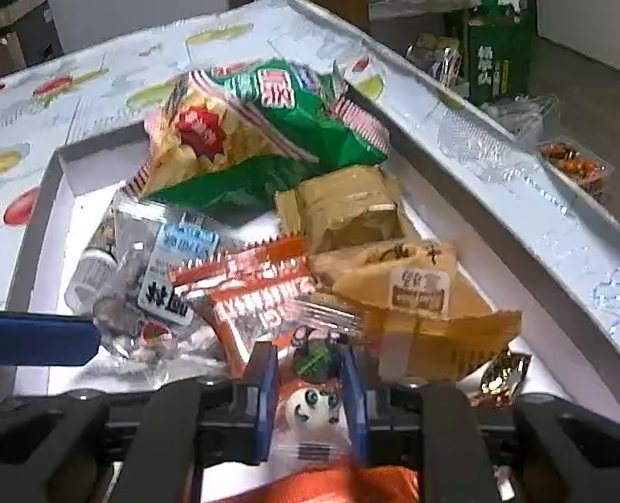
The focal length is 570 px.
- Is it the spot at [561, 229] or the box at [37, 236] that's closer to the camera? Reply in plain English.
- It's the spot at [561, 229].
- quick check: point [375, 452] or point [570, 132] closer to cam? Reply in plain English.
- It looks like point [375, 452] is nearer.
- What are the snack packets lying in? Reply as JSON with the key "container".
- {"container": "shallow tray"}
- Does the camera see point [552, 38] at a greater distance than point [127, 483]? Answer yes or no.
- Yes.
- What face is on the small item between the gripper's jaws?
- It has a black-and-white panda-like face.
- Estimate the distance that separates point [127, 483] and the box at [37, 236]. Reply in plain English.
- Somewhere around 24.3 cm.
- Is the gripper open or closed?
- The gripper is partly open, with a gap between its two jaws.
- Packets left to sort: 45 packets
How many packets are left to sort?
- There are 45 packets left to sort.
